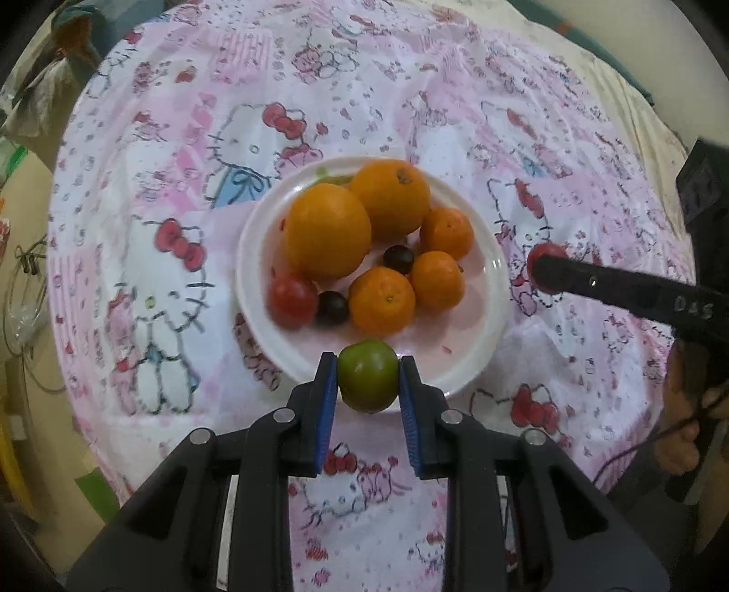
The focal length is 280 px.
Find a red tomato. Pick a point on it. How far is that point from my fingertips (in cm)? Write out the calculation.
Where the fingertips would meet: at (365, 365), depth ≈ 13.1 cm
Red tomato: at (292, 301), depth ≈ 15.8 cm
Forward = object depth - fingertip depth = 15.8 - 13.1 = 2.7 cm
Right of the fingertips ≈ -4.2 cm
Down from the fingertips ≈ -3.0 cm
Distance = √(forward² + right² + down²) = √(2.7² + (-4.2)² + (-3.0)²) = 5.8 cm
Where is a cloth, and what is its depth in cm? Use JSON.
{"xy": [226, 95], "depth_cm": 22.3}
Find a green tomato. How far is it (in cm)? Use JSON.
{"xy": [368, 370], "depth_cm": 11.2}
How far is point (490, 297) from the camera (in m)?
0.201
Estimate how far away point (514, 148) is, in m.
0.283
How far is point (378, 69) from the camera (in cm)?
27.9
